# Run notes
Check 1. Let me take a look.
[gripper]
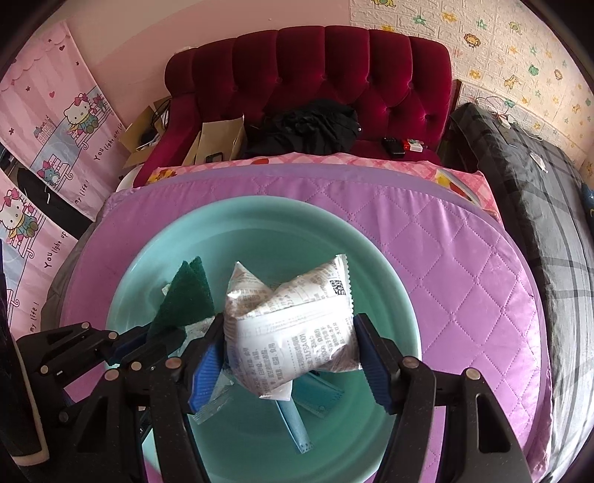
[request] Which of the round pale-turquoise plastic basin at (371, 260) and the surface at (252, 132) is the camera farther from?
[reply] The surface at (252, 132)
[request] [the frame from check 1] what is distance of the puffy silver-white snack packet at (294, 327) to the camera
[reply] 9.1 centimetres
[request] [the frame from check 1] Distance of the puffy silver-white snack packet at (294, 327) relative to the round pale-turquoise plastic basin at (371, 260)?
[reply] 9.4 centimetres
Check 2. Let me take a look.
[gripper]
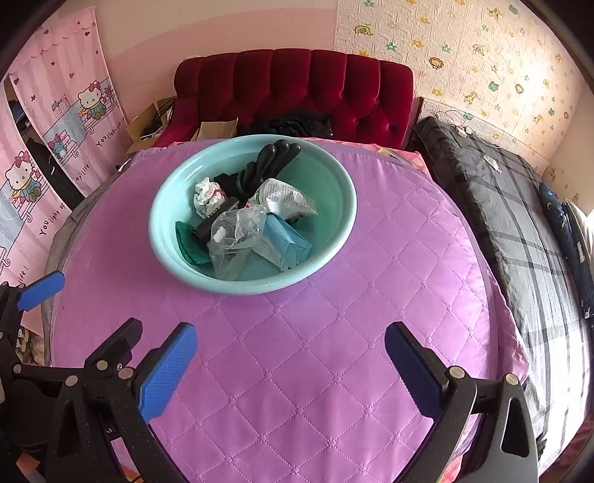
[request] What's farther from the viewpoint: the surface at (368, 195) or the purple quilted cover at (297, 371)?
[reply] The surface at (368, 195)
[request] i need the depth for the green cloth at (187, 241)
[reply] 28.9 centimetres
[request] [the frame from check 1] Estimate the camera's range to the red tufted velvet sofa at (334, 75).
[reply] 66.5 centimetres
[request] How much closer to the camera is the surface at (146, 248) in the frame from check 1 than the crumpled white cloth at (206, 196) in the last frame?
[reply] 13.9 centimetres
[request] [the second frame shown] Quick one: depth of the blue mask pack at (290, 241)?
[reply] 25.3 centimetres
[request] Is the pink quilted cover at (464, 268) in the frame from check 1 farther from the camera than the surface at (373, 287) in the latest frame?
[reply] No
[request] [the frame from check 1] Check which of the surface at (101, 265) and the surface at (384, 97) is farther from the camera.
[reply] The surface at (384, 97)
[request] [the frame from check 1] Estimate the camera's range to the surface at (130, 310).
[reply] 18.0 centimetres
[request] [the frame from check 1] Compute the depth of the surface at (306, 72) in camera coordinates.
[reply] 66.7 centimetres
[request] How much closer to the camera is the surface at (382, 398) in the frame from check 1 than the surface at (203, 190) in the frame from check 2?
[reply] 25.1 centimetres
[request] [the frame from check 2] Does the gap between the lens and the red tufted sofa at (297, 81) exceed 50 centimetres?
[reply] Yes
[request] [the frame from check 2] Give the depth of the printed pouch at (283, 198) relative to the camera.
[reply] 30.0 centimetres
